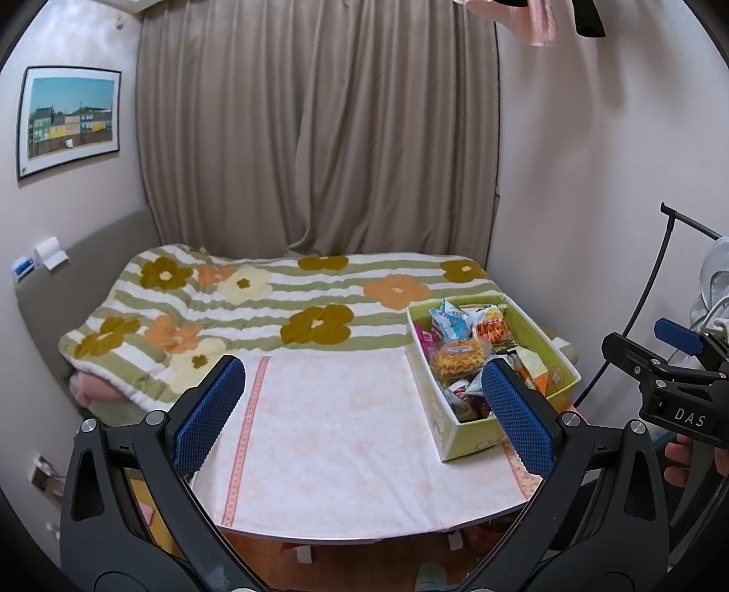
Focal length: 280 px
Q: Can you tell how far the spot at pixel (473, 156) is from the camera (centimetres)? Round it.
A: I'd estimate 138cm.
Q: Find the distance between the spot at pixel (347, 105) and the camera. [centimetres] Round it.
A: 121cm.
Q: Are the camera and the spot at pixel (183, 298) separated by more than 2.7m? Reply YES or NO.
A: NO
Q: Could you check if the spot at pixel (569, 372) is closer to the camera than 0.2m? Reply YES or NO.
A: NO
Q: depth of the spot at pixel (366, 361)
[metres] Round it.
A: Its depth is about 0.63m.
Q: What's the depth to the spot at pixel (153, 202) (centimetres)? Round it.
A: 126cm from the camera.
